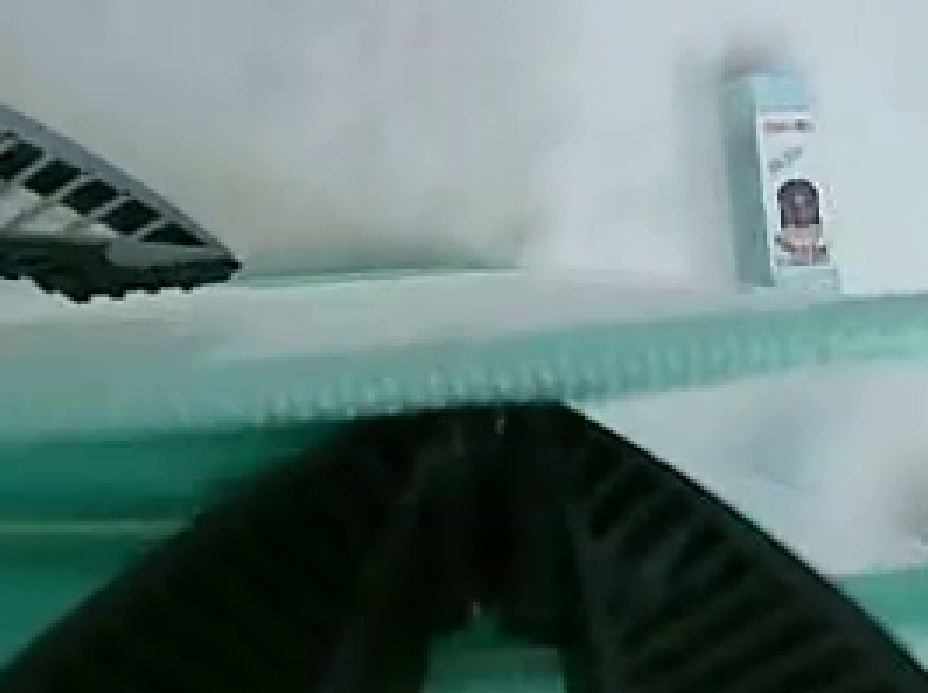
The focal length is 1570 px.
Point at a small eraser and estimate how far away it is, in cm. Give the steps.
Location: (782, 218)
Endpoints: (733, 189), (820, 178)
Size in the image = sqrt((820 - 733)**2 + (189 - 178)**2) = 88 px
True size ~ 1.8 cm
Distance = focal length * true size / size in the image = 1570 * 1.8 / 88 = 32.1 cm
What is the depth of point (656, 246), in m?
0.313
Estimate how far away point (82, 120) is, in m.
0.288
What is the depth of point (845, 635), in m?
0.099
